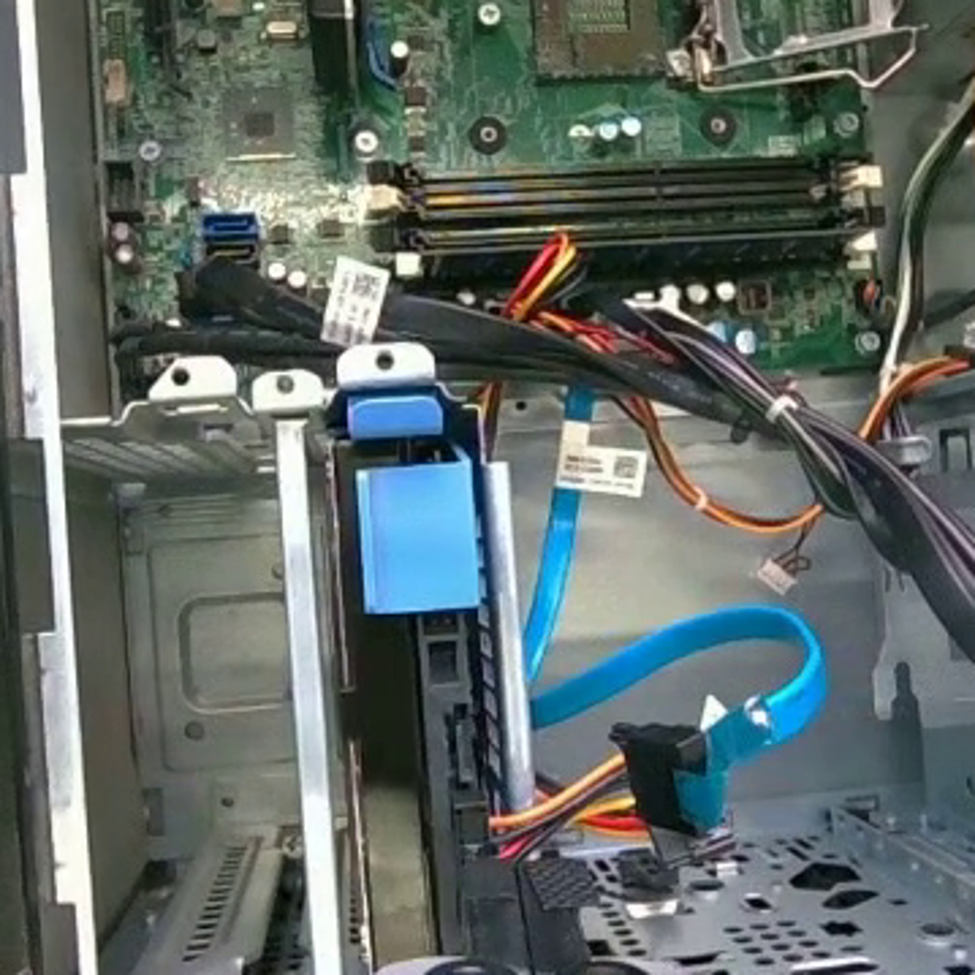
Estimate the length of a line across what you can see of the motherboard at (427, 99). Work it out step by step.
Actual span ~ 24.2 cm
Opposite edges: (99, 99), (862, 99)
Span in the image = 862 - 99 = 763 px
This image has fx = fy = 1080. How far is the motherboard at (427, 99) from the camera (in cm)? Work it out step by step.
Depth = focal length * actual span / span in the image = 1080 * 24.2 / 763 = 34.3 cm
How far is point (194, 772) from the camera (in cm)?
33.7
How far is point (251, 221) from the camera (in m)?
0.326
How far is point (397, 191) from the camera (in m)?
0.319
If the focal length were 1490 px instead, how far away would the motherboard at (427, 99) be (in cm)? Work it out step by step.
Depth = focal length * actual span / span in the image = 1490 * 24.2 / 763 = 47.3 cm
